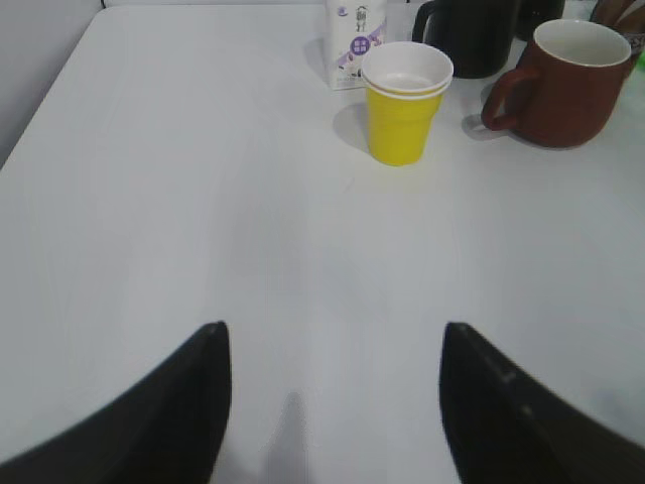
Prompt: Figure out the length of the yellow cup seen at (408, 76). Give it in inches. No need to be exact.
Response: That's around 4 in.

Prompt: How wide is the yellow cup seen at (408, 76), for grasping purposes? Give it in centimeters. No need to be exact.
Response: Roughly 6 cm.

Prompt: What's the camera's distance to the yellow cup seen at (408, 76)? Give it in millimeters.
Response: Its depth is about 424 mm.

